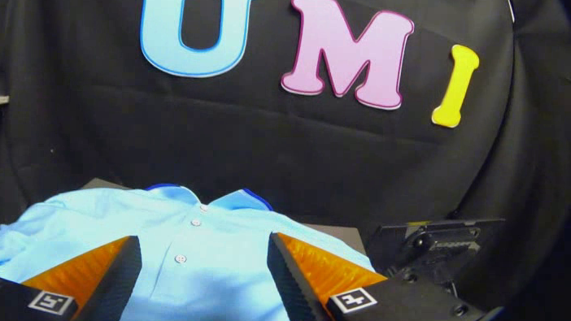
From the lens, point (x=223, y=6) is about 0.572m away.
Of point (x=76, y=279) and the light blue shirt at pixel (x=200, y=304), the one farther from the camera is the light blue shirt at pixel (x=200, y=304).
Of point (x=77, y=119) and point (x=386, y=282), the camera is farther from point (x=77, y=119).
In terms of distance to the camera, between point (x=198, y=166) and point (x=320, y=31) the larger belongs to point (x=198, y=166).
Point (x=58, y=131) appears at a camera distance of 0.647m.
Point (x=386, y=282) and the light blue shirt at pixel (x=200, y=304) are 0.137m apart.
Point (x=58, y=131) lies at a distance from point (x=198, y=166) of about 0.510m.
